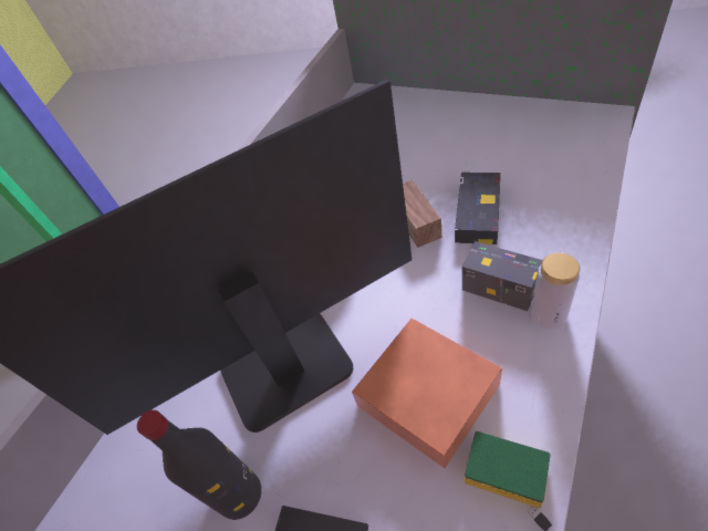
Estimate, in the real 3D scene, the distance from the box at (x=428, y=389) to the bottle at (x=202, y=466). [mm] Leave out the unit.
356

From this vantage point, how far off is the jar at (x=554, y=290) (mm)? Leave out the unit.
802

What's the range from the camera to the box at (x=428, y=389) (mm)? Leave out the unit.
795

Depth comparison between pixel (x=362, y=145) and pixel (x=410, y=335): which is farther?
pixel (x=410, y=335)

